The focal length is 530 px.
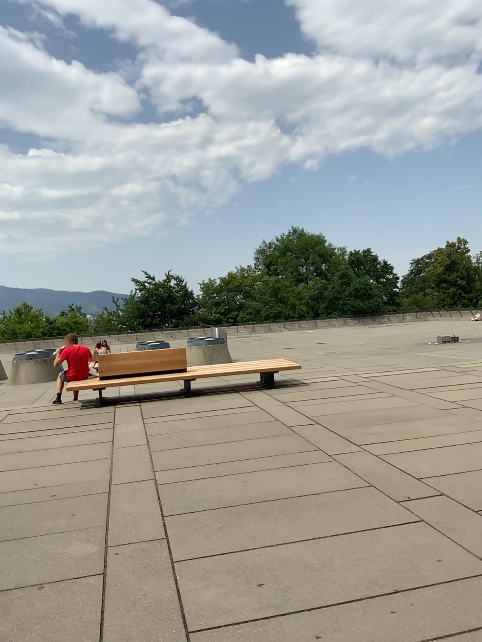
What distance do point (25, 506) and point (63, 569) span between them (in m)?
1.21

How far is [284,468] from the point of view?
189 inches

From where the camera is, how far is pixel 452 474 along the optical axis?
4359mm

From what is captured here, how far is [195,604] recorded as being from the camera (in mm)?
2740

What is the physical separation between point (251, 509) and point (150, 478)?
1223mm

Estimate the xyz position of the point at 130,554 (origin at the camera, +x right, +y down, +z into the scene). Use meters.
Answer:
(-0.70, 1.47, 3.34)

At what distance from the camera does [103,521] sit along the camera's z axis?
152 inches

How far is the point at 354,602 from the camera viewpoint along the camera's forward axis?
2668 mm

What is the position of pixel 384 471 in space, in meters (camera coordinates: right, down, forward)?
(1.21, 1.30, 4.55)

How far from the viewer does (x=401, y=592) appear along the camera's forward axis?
273cm

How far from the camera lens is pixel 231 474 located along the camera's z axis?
4746 mm

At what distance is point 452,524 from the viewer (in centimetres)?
346

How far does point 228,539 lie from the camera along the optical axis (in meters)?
3.45

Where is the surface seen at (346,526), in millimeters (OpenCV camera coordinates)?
(689, 1371, 3531)
